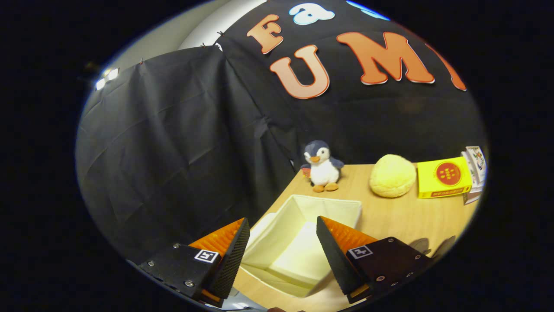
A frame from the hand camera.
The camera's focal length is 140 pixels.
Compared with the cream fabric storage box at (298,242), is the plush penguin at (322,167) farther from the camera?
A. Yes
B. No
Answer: A
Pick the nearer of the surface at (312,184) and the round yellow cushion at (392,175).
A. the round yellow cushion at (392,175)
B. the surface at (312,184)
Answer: A
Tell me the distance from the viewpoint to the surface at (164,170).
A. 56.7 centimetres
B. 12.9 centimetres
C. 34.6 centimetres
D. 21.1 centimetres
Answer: A
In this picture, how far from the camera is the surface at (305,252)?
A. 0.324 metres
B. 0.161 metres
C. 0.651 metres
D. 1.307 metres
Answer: A
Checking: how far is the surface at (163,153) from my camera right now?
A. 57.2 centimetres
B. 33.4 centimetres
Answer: A
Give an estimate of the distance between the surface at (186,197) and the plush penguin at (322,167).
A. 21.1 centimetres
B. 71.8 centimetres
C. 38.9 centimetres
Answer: B
